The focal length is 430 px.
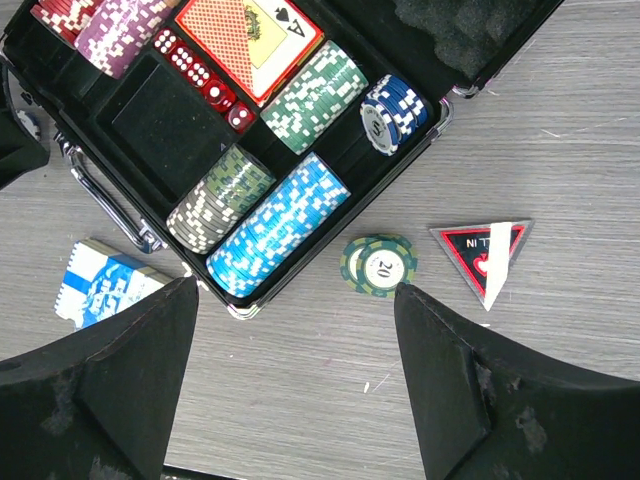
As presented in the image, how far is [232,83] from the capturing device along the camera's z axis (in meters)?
0.309

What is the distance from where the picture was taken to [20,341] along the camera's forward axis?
15.21 inches

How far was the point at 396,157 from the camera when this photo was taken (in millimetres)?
289

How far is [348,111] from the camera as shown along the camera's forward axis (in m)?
0.296

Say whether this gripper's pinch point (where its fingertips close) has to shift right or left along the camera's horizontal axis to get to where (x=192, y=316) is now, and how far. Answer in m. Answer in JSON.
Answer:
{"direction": "left", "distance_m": 0.034}

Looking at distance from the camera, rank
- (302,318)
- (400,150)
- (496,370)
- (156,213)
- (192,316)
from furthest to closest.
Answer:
1. (302,318)
2. (156,213)
3. (400,150)
4. (192,316)
5. (496,370)

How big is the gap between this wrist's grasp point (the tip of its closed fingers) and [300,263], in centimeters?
15.4

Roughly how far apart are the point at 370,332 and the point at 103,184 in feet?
0.830

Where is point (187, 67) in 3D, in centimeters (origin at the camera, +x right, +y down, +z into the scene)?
(-9.7, -12.6, 31.2)

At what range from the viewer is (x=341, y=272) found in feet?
1.039

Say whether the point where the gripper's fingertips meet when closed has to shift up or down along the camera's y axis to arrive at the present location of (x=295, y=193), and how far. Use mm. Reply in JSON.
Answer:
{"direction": "up", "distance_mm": 48}

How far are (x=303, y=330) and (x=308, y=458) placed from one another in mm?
106

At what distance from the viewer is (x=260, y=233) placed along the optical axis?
29.1cm

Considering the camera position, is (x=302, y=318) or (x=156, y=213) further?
(x=302, y=318)

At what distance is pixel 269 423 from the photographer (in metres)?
0.351

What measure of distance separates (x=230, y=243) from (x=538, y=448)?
0.257m

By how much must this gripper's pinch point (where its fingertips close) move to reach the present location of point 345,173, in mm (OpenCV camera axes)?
(27, -65, 160)

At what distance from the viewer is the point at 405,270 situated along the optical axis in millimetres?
302

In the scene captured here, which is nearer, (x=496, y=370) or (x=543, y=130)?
(x=496, y=370)

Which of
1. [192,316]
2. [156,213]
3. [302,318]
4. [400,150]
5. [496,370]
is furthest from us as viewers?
[302,318]

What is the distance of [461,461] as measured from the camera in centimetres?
8.7

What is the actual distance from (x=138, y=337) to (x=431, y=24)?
0.797ft

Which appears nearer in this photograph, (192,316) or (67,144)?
(192,316)

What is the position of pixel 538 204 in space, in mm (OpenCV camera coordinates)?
(151, -25, 305)

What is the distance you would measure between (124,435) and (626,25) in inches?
14.21

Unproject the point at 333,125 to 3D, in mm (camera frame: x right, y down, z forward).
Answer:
(9, -79, 298)

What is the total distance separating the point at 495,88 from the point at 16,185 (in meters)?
0.405
